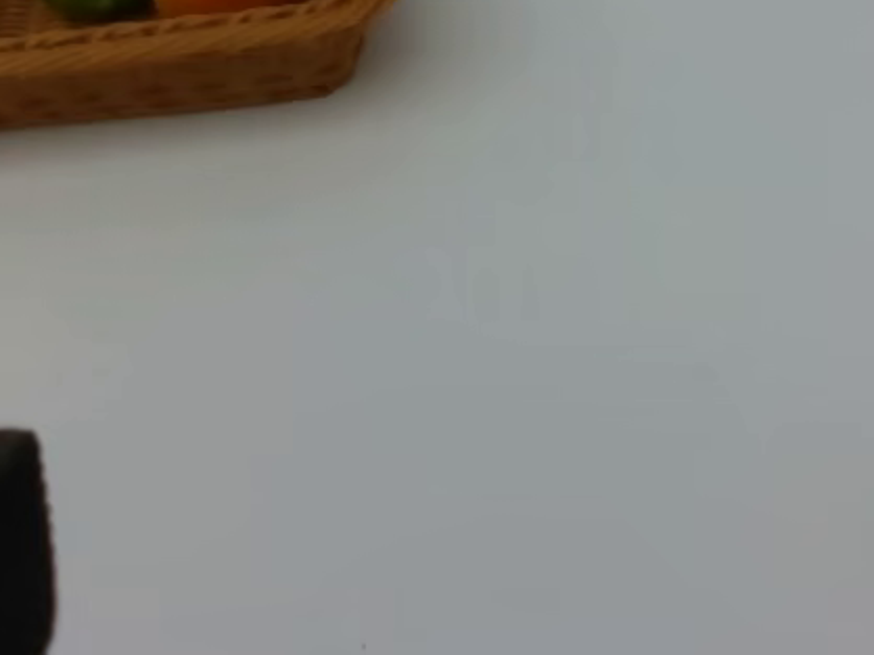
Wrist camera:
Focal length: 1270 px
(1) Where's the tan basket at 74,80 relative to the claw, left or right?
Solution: left
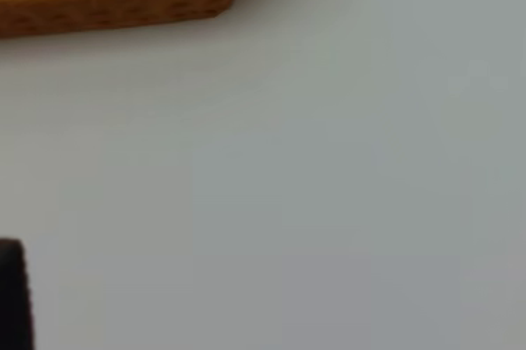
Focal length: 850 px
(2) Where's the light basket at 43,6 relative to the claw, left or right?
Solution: left
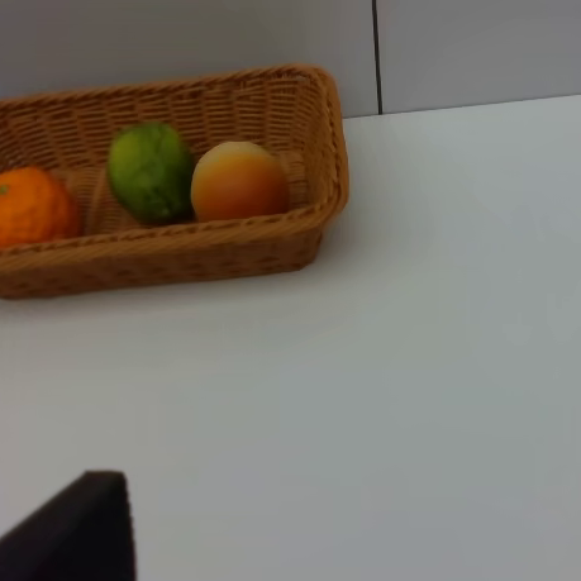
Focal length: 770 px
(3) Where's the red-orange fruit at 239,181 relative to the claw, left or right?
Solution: left
